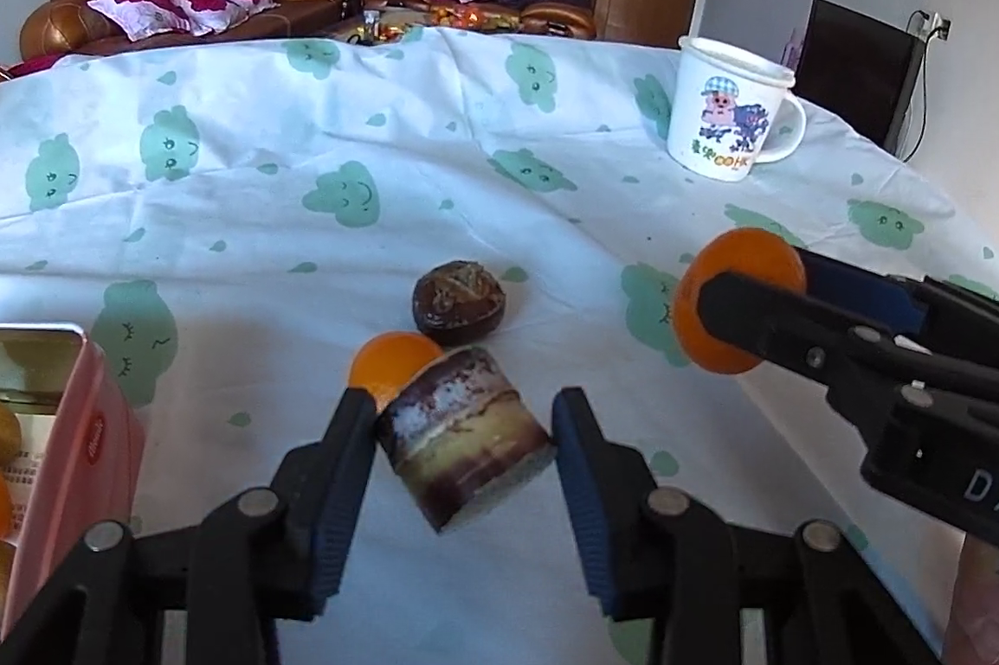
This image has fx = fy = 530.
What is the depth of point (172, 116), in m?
0.314
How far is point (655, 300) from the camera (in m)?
0.230
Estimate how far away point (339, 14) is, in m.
3.067
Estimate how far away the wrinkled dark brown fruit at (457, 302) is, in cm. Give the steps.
True span ~ 3.8 cm
Opposite edges: (415, 324), (499, 282)
Span in the image = sqrt((499 - 415)**2 + (324 - 282)**2) = 94 px
Distance from the camera = focal length * true span / span in the image = 530 * 3.8 / 94 = 21.4 cm
